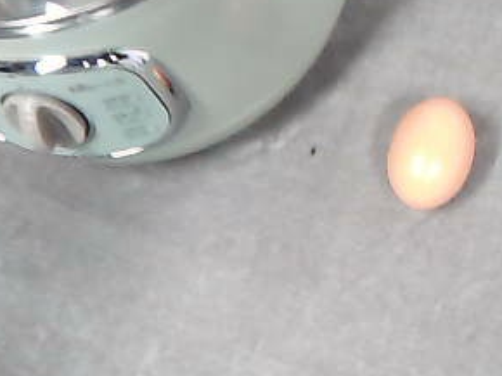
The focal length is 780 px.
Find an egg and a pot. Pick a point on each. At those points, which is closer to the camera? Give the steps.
Egg: pixel (431, 153), depth ≈ 38.4 cm
Pot: pixel (104, 21), depth ≈ 32.7 cm
Depths: 32.7 < 38.4
Closer to the camera: pot
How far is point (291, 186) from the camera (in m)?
0.433
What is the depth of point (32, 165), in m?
0.468
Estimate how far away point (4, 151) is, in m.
0.475
